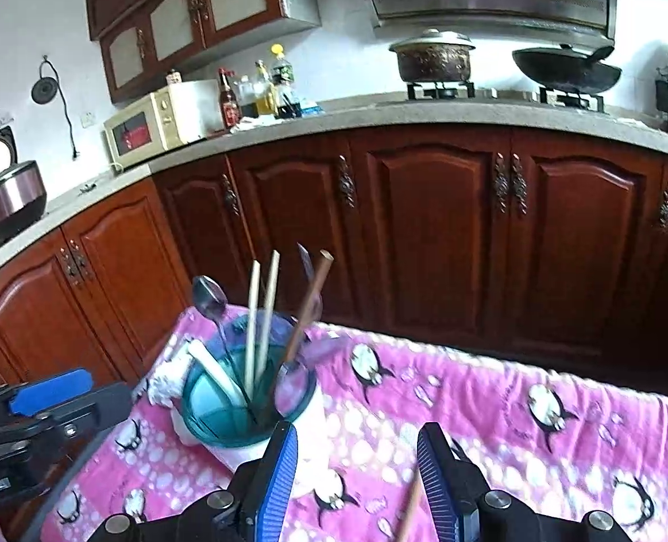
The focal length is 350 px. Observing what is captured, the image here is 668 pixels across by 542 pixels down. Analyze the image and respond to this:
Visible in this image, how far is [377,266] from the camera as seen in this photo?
3.403 ft

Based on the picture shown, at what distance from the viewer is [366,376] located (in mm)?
358

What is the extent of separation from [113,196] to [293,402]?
1178 millimetres

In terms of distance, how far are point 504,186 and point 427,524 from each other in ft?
2.483

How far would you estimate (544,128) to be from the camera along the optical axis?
65.8 centimetres

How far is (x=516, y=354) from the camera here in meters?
0.969

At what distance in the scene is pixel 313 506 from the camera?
0.267 m

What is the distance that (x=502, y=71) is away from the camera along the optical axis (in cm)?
104.6

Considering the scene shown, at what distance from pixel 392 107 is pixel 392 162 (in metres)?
0.147

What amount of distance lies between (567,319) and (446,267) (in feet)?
1.263

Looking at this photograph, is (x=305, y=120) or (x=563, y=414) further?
(x=305, y=120)

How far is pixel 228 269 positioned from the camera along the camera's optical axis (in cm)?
129.2

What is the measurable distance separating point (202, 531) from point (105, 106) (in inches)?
79.86

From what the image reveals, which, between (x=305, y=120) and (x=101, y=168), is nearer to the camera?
(x=305, y=120)

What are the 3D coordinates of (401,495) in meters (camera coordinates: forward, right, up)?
(0.263, 0.059, -0.195)

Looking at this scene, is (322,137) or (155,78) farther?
(155,78)

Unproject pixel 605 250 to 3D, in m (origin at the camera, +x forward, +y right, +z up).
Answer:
(0.706, 0.674, 0.089)

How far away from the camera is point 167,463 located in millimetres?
329

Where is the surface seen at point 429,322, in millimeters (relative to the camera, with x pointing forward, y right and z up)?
(1056, 293, -154)

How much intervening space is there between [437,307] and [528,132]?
0.570 m

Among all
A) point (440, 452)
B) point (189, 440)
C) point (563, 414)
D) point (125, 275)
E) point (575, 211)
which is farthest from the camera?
point (125, 275)

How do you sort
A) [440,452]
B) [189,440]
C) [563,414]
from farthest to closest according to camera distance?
[189,440] → [563,414] → [440,452]

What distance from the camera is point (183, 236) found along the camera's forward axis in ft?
4.270
